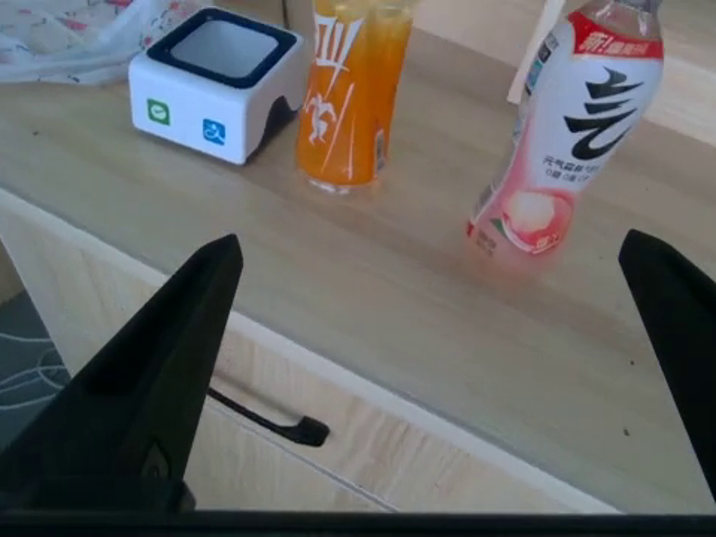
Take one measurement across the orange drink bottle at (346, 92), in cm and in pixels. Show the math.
Real span ≈ 5.7 cm
Opposite edges: (308, 88), (394, 99)
Apparent span = sqrt((394 - 308)^2 + (99 - 88)^2) = 87 px
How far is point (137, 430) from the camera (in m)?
0.071
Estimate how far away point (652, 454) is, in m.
0.284
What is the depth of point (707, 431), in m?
0.089
